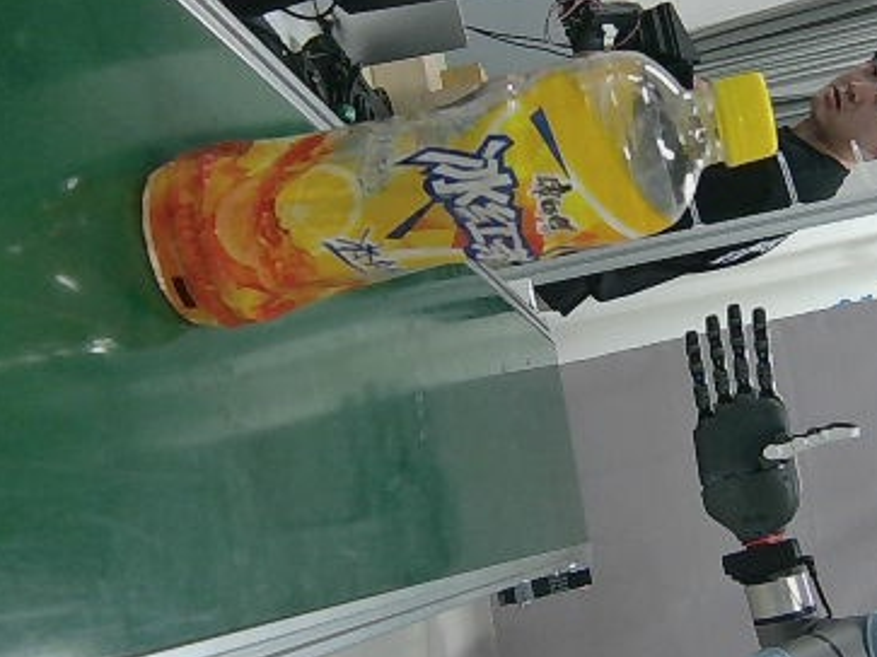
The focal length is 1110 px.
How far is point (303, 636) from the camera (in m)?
0.444
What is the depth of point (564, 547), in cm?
116.8
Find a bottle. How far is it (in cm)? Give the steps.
Position in the image: (568, 158)
Edge pixels: (151, 255), (772, 109)
Span in the image = √((772 − 151)² + (255 − 109)²) = 638 px
Actual span ≈ 21.7 cm
Depth = focal length × actual span / span in the image = 1110 × 21.7 / 638 = 37.8 cm
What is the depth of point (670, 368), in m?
1.637
